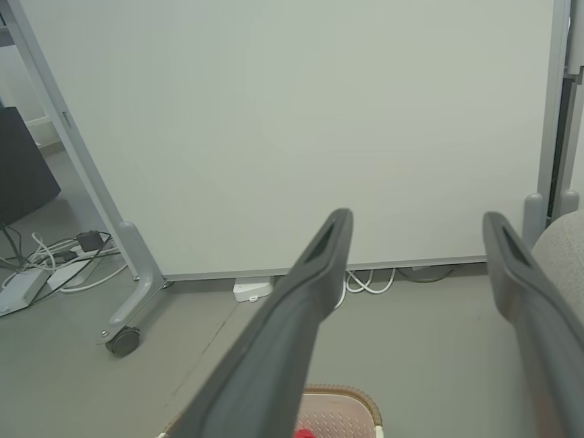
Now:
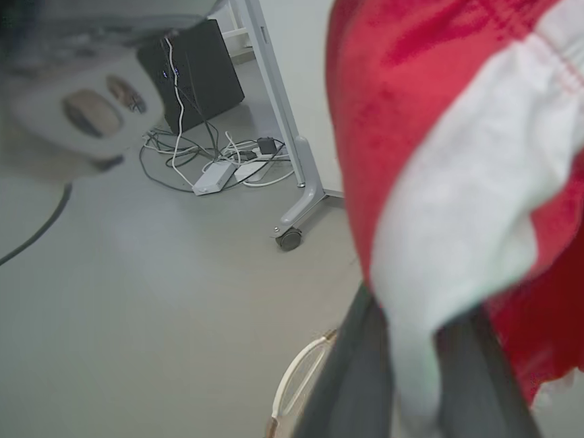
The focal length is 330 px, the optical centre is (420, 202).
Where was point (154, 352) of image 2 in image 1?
out of view
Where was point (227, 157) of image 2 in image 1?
[37, 263]
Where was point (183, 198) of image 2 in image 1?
out of view
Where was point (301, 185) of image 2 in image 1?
[137, 278]
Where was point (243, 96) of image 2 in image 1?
[59, 190]
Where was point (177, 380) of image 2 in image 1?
out of view
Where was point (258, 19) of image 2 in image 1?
[59, 104]
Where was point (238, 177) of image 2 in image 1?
[52, 285]
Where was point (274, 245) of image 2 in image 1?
[105, 352]
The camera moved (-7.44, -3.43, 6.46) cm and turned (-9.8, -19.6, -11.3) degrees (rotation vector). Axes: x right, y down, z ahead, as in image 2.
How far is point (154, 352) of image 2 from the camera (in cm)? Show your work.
In image 1: out of view, so can't triangulate
Depth ≈ 64.5 cm
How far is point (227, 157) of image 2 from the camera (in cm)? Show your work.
In image 1: (37, 263)
Lens distortion: too large to triangulate
Depth ≈ 125.5 cm
